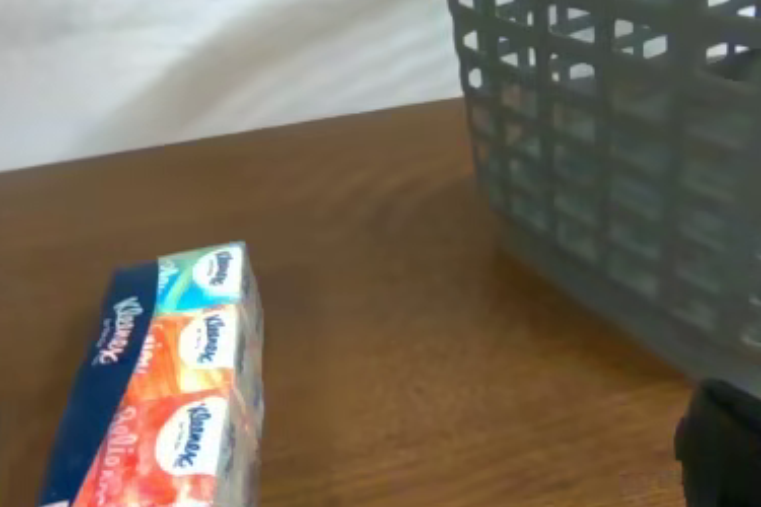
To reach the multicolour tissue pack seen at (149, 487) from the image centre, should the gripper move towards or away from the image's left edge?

towards

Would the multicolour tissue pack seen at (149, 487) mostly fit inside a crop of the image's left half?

yes

